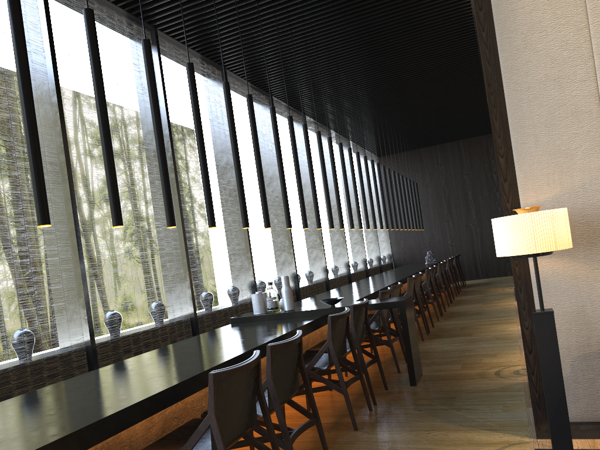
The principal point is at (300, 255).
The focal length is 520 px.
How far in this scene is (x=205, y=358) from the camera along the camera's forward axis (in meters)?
3.33

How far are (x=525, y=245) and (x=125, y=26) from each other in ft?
14.8

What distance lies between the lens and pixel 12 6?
2486 millimetres

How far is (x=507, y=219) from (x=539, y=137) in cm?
68

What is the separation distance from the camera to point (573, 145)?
9.67 ft

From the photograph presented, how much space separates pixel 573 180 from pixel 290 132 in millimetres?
3389

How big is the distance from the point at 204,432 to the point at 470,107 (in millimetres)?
10380

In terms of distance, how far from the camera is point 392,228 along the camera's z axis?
1013cm

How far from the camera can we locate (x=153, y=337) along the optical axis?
16.4 ft

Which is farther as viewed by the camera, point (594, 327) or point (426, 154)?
point (426, 154)

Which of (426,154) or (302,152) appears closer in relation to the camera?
(302,152)

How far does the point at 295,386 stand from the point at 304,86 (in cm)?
613

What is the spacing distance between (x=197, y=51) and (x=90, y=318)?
12.2ft

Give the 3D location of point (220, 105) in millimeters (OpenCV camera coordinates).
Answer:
(-1086, -2036, 7042)

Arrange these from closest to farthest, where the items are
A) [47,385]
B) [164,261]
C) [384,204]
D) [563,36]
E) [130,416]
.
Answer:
1. [130,416]
2. [563,36]
3. [47,385]
4. [164,261]
5. [384,204]

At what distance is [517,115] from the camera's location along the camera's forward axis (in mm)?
3047

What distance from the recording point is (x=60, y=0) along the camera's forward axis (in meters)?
4.47

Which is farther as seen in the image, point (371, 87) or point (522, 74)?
point (371, 87)

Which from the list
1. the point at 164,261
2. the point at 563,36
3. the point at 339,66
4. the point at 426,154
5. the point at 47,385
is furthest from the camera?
the point at 426,154

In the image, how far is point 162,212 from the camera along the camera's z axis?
5.67 meters

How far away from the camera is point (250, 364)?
2391 millimetres

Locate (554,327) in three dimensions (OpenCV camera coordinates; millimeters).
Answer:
(1332, 374, 2715)

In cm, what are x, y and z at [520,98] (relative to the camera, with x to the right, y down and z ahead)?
(129, -92, 304)
